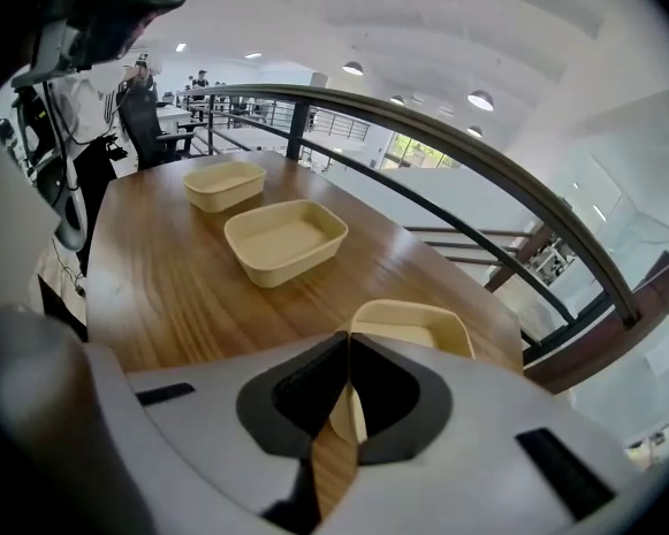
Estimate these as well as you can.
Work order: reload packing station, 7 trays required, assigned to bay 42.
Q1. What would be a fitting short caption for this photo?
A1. Robot gripper working at a wooden table

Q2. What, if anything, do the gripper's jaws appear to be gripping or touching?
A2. Possibly the nearest tray's edge

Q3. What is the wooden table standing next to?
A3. The wooden table is next to a dark railing.

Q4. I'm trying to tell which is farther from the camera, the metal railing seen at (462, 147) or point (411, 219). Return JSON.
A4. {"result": "point (411, 219)"}

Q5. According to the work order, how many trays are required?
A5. The work order requires 7 trays.

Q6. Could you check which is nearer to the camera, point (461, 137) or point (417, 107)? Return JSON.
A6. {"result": "point (461, 137)"}

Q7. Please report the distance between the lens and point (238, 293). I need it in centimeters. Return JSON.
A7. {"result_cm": 20.9}

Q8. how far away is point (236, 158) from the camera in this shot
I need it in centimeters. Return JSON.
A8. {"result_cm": 49.1}

